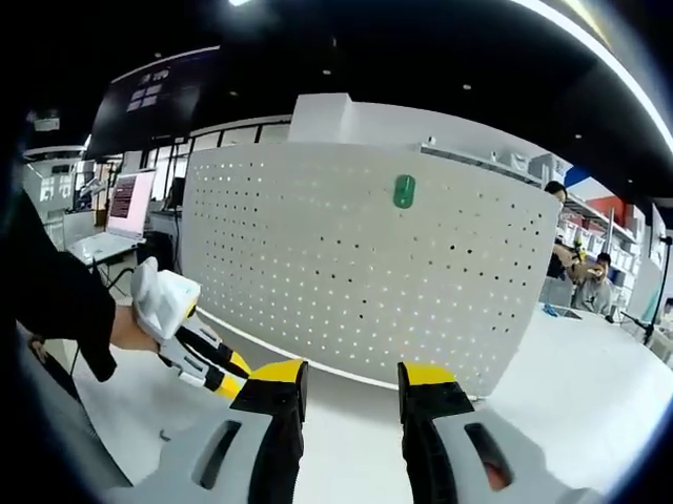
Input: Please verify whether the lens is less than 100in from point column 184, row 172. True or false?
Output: false
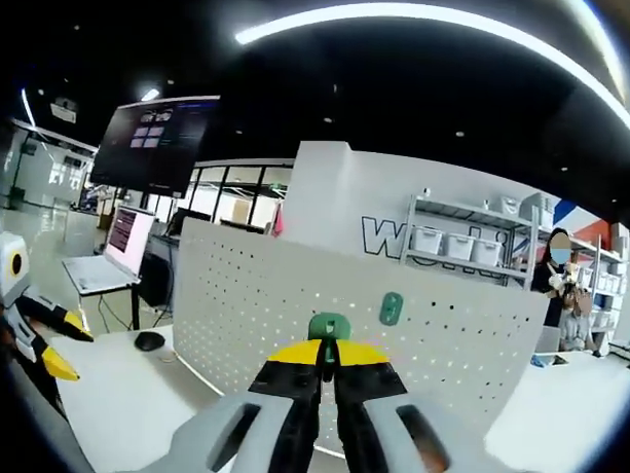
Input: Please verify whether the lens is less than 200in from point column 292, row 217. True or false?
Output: true
